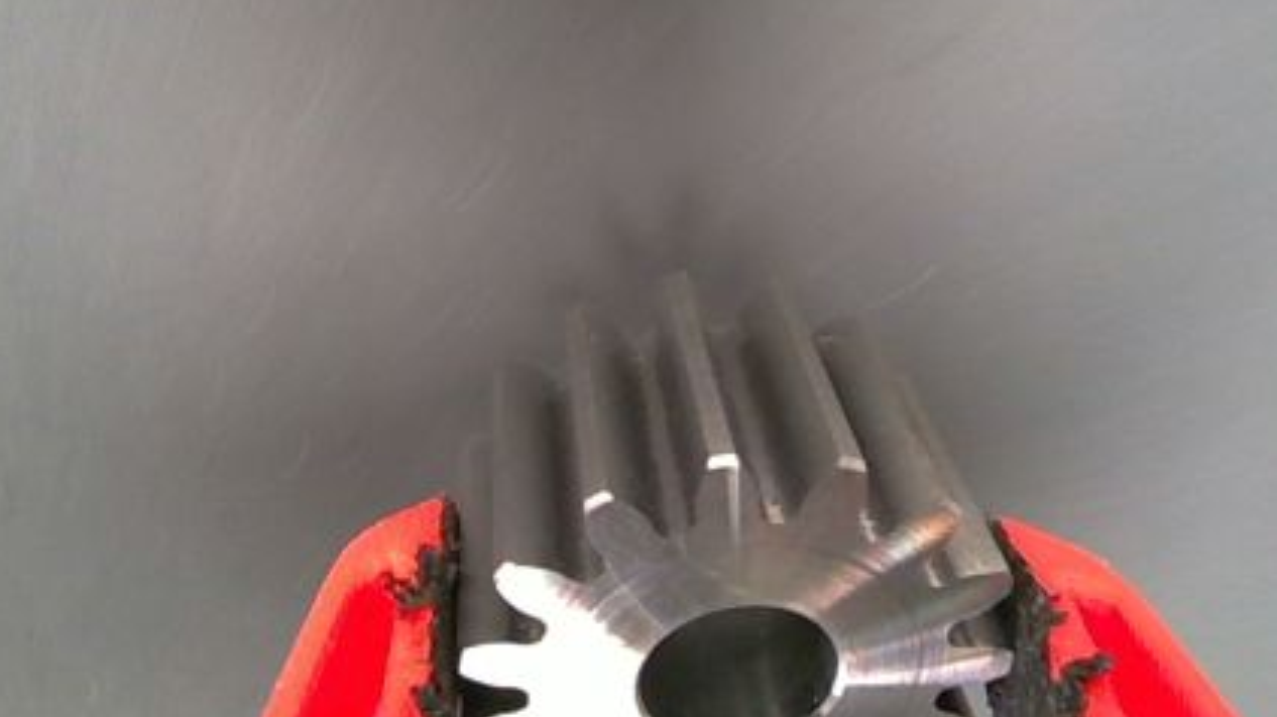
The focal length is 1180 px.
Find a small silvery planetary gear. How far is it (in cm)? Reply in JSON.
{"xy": [742, 549], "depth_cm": 8.1}
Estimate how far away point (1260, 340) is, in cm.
15.2
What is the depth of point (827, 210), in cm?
13.4
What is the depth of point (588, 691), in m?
0.084
